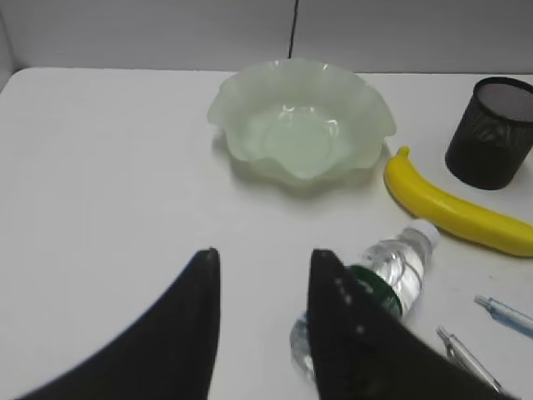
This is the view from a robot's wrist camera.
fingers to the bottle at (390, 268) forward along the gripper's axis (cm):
22
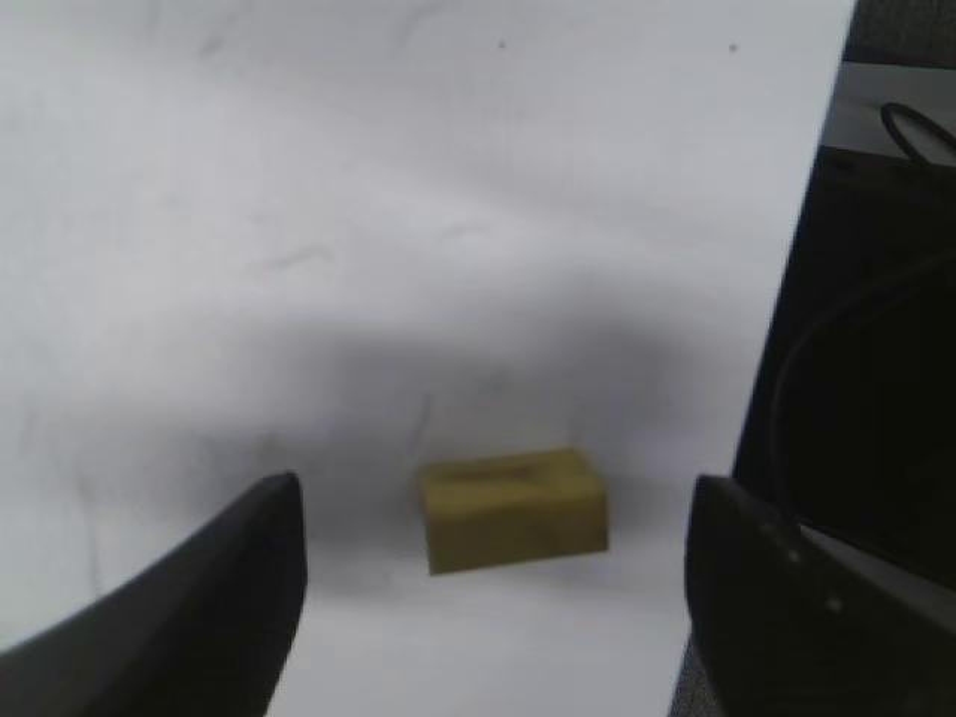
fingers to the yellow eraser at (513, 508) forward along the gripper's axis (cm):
1
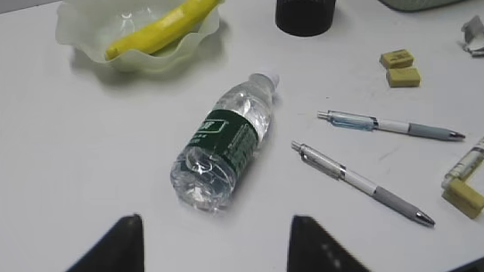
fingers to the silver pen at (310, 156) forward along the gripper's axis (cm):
30
